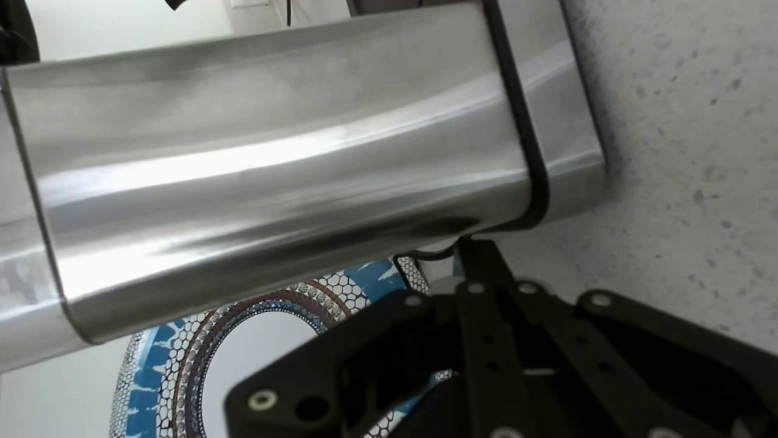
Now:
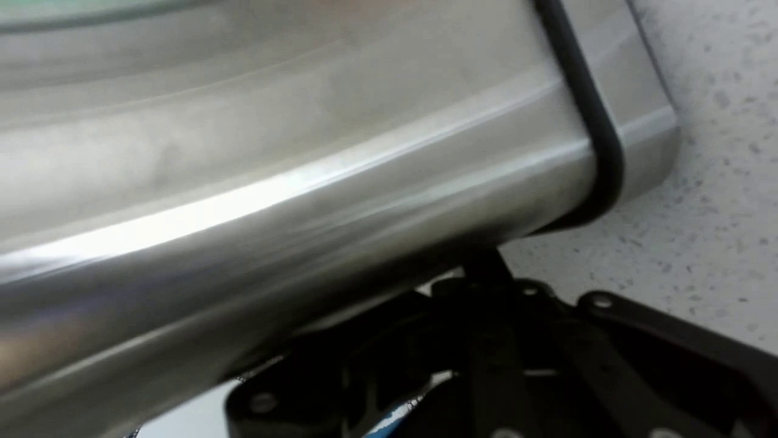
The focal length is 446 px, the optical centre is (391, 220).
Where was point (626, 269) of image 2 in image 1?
[587, 232]
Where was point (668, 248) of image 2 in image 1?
[612, 213]
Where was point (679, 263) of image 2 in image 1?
[619, 226]
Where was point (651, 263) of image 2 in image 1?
[602, 226]
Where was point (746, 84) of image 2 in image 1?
[655, 80]
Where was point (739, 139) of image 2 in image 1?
[652, 123]
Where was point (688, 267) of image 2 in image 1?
[624, 230]
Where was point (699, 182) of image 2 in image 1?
[629, 158]
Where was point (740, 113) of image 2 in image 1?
[652, 103]
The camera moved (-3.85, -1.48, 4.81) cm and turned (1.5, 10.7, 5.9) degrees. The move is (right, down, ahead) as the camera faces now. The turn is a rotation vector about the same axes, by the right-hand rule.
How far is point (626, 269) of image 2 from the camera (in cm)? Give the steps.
Match in image 1: (587, 232)
Lens distortion: small
Without the rotation = (587, 232) rotated by (-1.5, -10.7, -5.9) degrees = (495, 228)
Disparity in x = 495 - 626 = -131 px
Pixels from centre = 495 - 391 = 104 px
Depth = (focal length * move right - pixels from centre * move ahead) / disparity = (446 * (-3.85) - 104 * 4.81) / (-131) = (-1717.1 - 500.24) / (-131) = -2217.34 / (-131) = 16.9 cm
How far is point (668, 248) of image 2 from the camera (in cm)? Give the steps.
Match in image 1: (612, 213)
Lens distortion: small
Without the rotation = (612, 213) rotated by (-1.5, -10.7, -5.9) degrees = (515, 208)
Disparity in x = 515 - 668 = -153 px
Pixels from centre = 515 - 391 = 124 px
Depth = (focal length * move right - pixels from centre * move ahead) / disparity = (446 * (-3.85) - 124 * 4.81) / (-153) = (-1717.1 - 596.44) / (-153) = -2313.54 / (-153) = 15.1 cm
